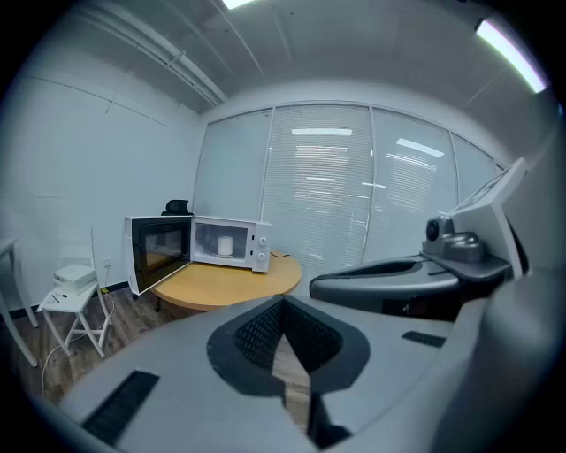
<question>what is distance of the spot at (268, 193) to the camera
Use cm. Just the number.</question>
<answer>140.6</answer>
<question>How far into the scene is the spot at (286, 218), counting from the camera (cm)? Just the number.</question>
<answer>136.0</answer>
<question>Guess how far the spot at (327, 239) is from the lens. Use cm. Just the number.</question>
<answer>124.8</answer>
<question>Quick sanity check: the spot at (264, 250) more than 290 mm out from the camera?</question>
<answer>yes</answer>
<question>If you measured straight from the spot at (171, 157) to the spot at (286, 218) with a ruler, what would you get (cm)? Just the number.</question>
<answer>186.6</answer>
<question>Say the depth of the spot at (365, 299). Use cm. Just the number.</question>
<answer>7.1</answer>
